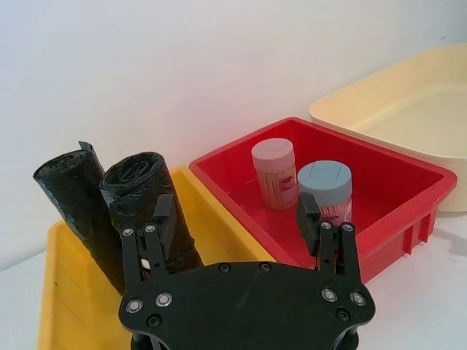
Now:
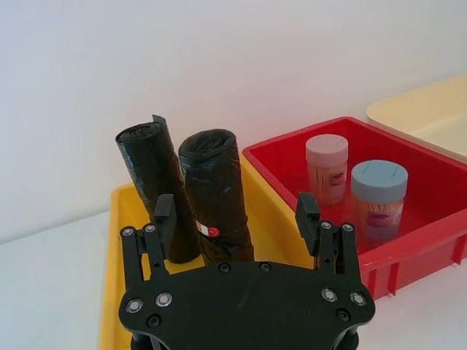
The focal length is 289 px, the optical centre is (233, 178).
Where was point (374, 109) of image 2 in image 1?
[317, 106]
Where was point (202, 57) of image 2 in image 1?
[134, 71]
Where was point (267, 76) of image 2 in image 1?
[206, 85]
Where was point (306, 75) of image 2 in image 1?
[247, 79]
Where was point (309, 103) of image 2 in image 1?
[254, 107]
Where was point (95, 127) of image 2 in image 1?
[22, 159]
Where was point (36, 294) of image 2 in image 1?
out of view
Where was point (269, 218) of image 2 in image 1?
[222, 234]
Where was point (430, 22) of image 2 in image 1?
[358, 18]
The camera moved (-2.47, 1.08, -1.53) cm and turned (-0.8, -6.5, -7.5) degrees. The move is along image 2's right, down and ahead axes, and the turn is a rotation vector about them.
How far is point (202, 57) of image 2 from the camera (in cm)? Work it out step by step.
In image 1: (134, 71)
Lens distortion: small
With the camera's turn undone = (134, 71) rotated by (0.8, 6.5, 7.5) degrees = (183, 60)
Parallax in x = 183 − 202 = -19 px
Pixels from centre = 183 − 233 = -50 px
Depth = (focal length × move right − pixels from centre × move ahead) ÷ parallax = (289 × (-2.47) − (-50) × (-1.53)) ÷ (-19) = (-713.83 − 76.5) ÷ (-19) = -790.33 ÷ (-19) = 41.6 cm
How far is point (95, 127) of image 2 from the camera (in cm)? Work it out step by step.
In image 1: (22, 159)
Lens distortion: small
With the camera's turn undone = (22, 159) rotated by (0.8, 6.5, 7.5) degrees = (72, 133)
Parallax in x = 72 − 95 = -23 px
Pixels from centre = 72 − 233 = -161 px
Depth = (focal length × move right − pixels from centre × move ahead) ÷ parallax = (289 × (-2.47) − (-161) × (-1.53)) ÷ (-23) = (-713.83 − 246.33) ÷ (-23) = -960.16 ÷ (-23) = 41.7 cm
